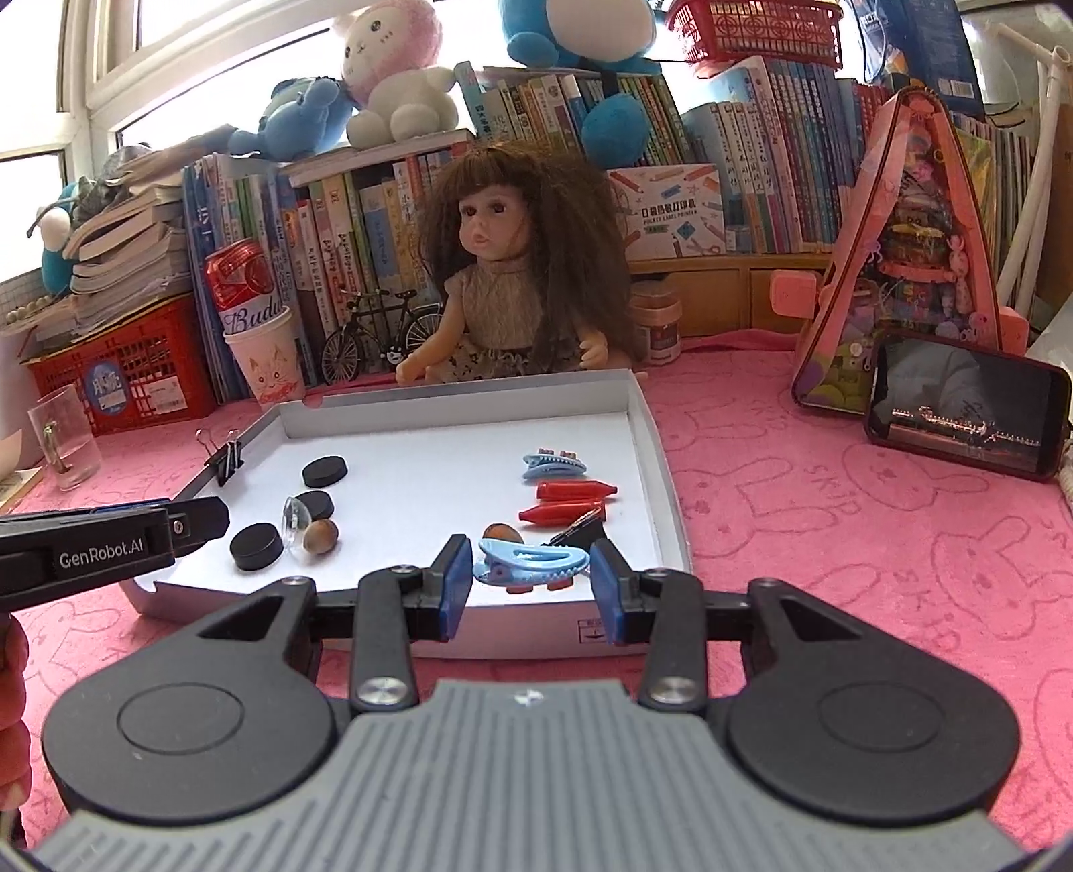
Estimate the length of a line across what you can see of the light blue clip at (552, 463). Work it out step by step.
Real size ≈ 3.3 cm
Edges: (527, 465), (581, 461)
Size in pixels = √((581 − 527)² + (465 − 461)²) = 54 px
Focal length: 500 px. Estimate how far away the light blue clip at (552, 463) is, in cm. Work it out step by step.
Distance from the camera = focal length × real size ÷ size in pixels = 500 × 3.3 ÷ 54 = 30.6 cm
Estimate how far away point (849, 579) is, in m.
0.195
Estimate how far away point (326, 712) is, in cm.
4.9
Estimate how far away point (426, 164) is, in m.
0.473
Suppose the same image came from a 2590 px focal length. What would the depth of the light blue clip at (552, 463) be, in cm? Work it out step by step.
Distance from the camera = focal length × real size ÷ size in pixels = 2590 × 3.3 ÷ 54 = 158.3 cm
